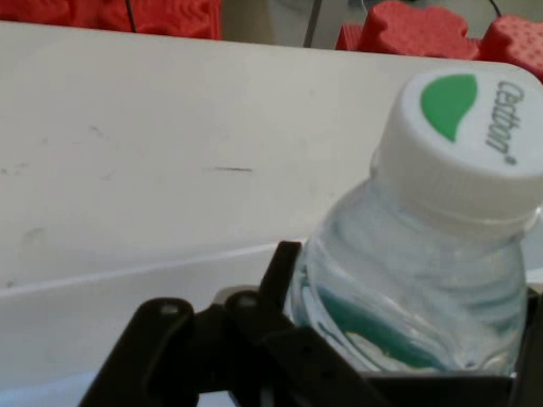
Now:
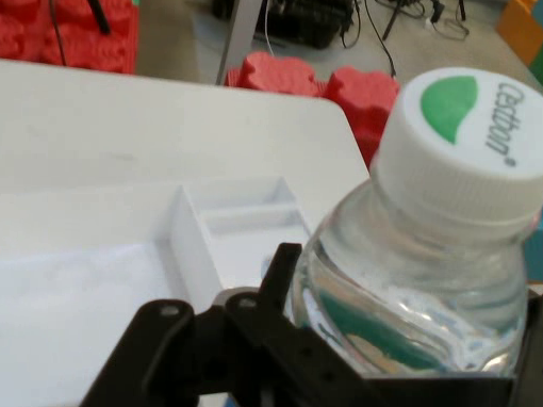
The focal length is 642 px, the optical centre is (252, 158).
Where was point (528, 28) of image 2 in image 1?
out of view
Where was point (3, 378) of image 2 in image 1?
out of view
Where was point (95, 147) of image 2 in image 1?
[190, 155]
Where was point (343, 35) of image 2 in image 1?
out of view
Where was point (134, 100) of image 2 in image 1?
[238, 78]
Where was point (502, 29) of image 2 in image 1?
out of view
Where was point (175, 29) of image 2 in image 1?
out of view
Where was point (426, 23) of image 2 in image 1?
out of view
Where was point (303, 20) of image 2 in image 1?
out of view
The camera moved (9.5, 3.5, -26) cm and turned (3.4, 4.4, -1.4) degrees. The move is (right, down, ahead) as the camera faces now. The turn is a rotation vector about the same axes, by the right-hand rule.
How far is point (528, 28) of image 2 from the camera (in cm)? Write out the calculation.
In image 1: out of view, so can't triangulate
Estimated depth ≈ 245.7 cm
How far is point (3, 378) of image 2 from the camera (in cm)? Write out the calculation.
In image 1: out of view, so can't triangulate
Estimated depth ≈ 48.7 cm
